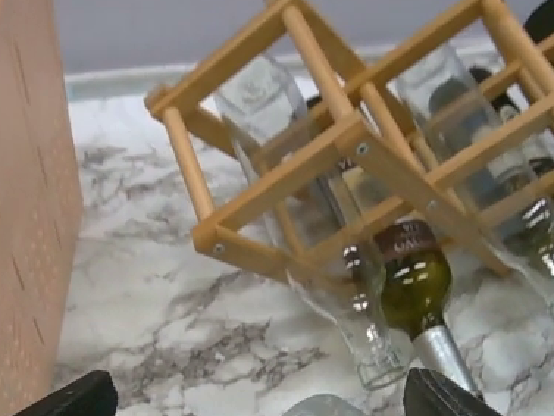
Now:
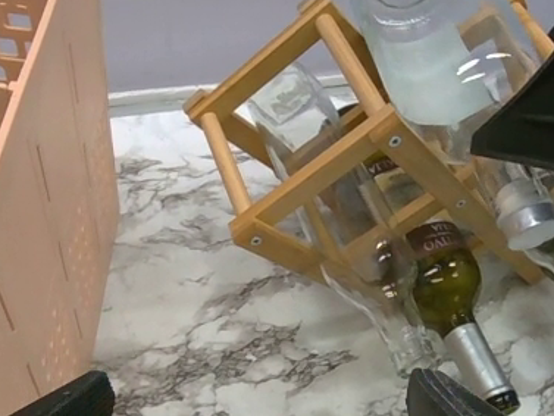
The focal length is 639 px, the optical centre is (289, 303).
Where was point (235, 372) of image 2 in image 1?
[204, 373]
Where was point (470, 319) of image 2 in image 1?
[440, 321]
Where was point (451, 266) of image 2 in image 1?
[421, 267]
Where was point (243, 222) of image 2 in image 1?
[205, 230]
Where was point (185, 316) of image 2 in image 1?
[152, 315]
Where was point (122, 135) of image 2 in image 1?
[85, 122]
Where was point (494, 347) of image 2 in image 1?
[465, 344]
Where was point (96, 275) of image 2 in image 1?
[57, 275]
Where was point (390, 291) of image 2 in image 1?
[357, 294]
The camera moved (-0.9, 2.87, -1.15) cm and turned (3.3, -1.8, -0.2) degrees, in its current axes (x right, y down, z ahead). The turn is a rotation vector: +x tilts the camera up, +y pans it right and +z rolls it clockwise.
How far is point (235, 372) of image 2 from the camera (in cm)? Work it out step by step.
Match in image 1: (204, 373)
Lens distortion: small
Corrected for the turn = (204, 373) rotated by (-3.3, 1.8, 0.2) degrees = (223, 410)
Shift in y = 410 - 372 = 38 px
Pixels from centre = 410 - 303 = 107 px
Depth = (focal length * move down - pixels from centre * move ahead) / shift = (639 * 2.87 - 107 * (-1.15)) / 38 = (1833.93 - (-123.05)) / 38 = 1956.98 / 38 = 51.5 cm
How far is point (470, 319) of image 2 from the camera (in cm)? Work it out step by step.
Match in image 1: (440, 321)
Lens distortion: small
Corrected for the turn = (440, 321) rotated by (-3.3, 1.8, 0.2) degrees = (462, 359)
Shift in y = 359 - 319 = 40 px
Pixels from centre = 359 - 303 = 56 px
Depth = (focal length * move down - pixels from centre * move ahead) / shift = (639 * 2.87 - 56 * (-1.15)) / 40 = (1833.93 - (-64.4)) / 40 = 1898.33 / 40 = 47.5 cm
